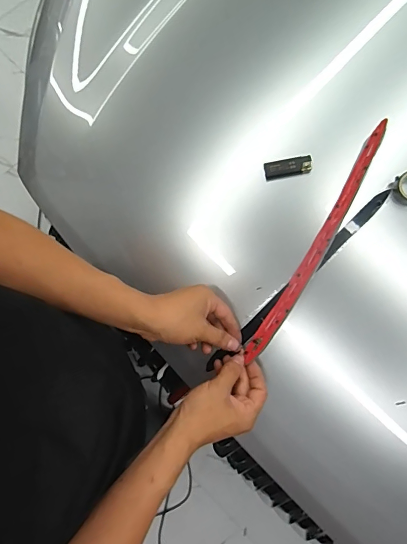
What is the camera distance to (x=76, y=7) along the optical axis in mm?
852

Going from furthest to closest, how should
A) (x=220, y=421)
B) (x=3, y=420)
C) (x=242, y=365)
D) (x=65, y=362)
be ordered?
(x=242, y=365) > (x=220, y=421) > (x=65, y=362) > (x=3, y=420)

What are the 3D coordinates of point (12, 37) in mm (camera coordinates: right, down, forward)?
(-850, -1046, 1713)

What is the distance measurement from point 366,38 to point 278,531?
204.4 cm

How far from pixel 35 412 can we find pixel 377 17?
2.05 m

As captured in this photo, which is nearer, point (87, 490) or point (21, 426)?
point (21, 426)

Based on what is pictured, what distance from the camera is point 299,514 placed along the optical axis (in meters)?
0.69

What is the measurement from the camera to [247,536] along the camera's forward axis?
4.519 ft

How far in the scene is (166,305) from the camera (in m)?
0.48

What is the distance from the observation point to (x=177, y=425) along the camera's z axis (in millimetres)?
463

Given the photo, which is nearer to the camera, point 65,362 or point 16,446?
point 16,446

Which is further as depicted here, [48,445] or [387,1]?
[387,1]

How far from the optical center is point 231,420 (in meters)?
0.47

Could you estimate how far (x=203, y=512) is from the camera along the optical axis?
1.39 meters

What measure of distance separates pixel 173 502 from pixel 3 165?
4.735ft

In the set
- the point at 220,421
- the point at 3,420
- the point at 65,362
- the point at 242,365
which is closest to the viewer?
the point at 3,420

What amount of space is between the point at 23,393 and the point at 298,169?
17.24 inches

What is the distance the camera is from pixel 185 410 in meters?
0.47

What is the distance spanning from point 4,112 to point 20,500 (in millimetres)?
1718

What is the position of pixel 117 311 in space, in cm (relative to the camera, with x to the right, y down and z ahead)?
(-9.9, 4.5, 45.6)

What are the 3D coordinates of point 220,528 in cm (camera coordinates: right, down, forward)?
(6.1, 89.2, 138.9)

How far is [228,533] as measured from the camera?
138.6 centimetres

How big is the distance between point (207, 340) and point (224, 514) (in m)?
1.17
